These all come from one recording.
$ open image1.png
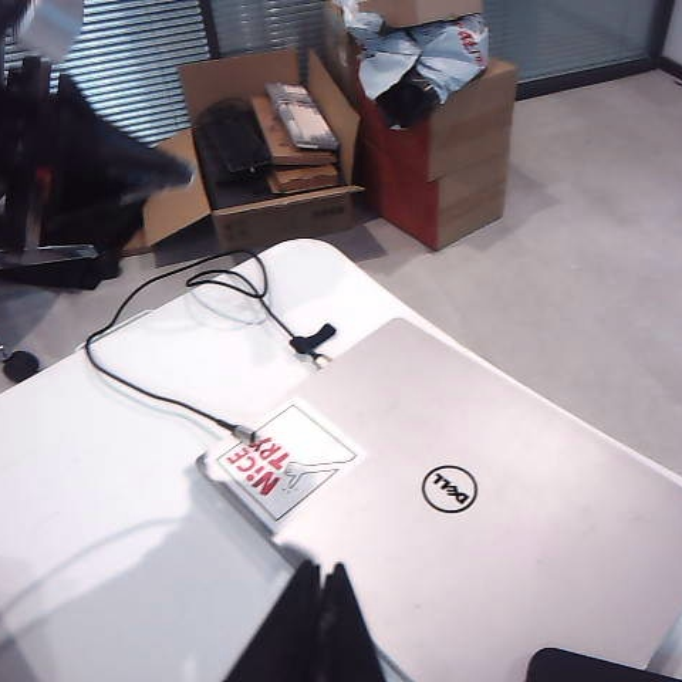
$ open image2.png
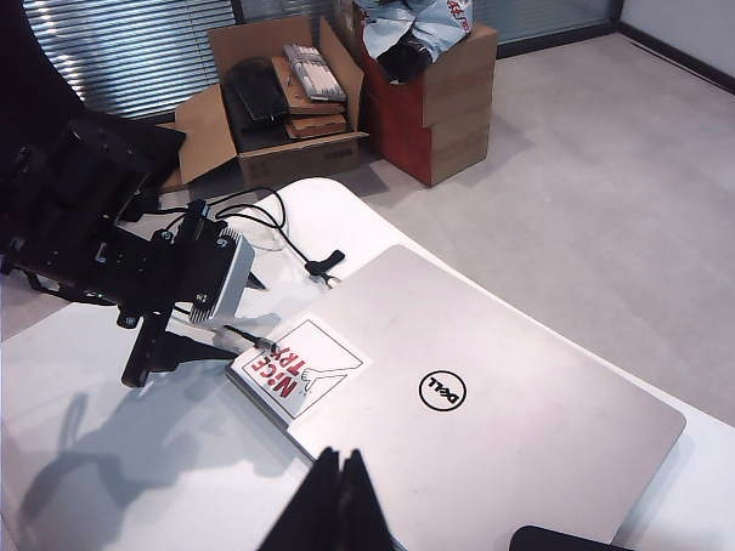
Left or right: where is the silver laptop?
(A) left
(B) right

(B)

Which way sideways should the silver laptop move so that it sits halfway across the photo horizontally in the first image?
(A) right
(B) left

(B)

